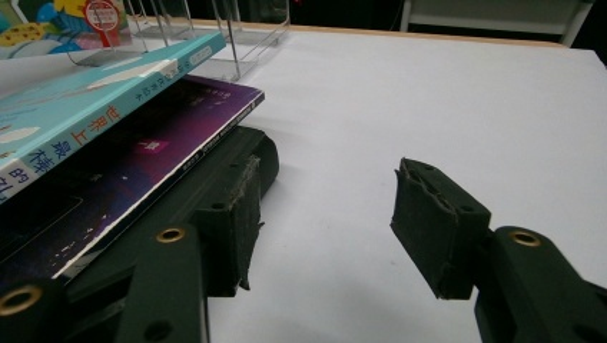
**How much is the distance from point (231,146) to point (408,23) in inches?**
71.0

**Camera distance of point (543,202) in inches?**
7.3

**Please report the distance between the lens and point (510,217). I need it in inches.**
7.0

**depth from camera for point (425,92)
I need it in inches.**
11.3

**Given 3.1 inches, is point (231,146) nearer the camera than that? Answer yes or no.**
no

